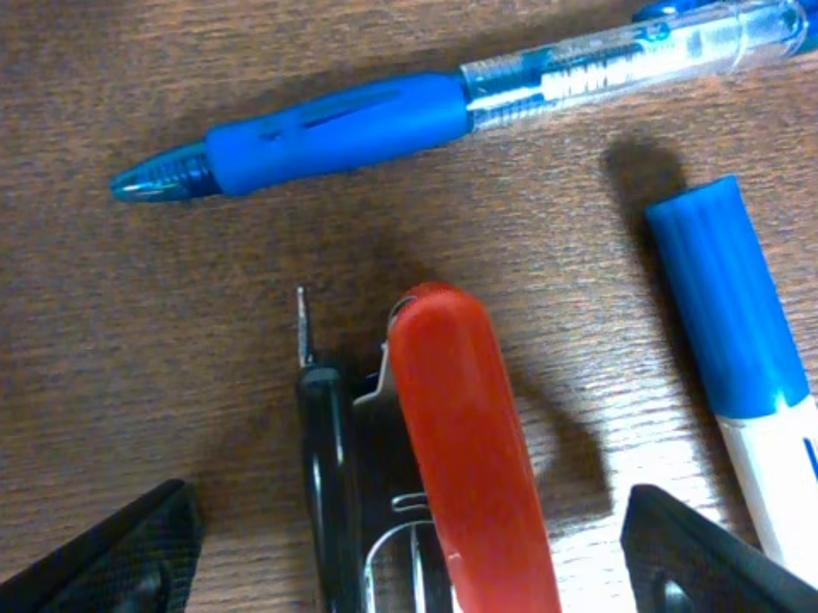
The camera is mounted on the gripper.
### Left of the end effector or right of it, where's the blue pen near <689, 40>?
Right, judging by the image.

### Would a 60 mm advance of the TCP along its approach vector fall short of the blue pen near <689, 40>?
no

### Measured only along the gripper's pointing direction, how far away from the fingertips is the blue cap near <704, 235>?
Approximately 14 mm.

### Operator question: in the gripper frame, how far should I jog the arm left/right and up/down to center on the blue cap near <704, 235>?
You'd move 47 mm right and 44 mm up.

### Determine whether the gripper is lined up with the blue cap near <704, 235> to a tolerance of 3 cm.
no

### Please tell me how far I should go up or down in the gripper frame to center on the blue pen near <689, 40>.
Go 73 mm up.

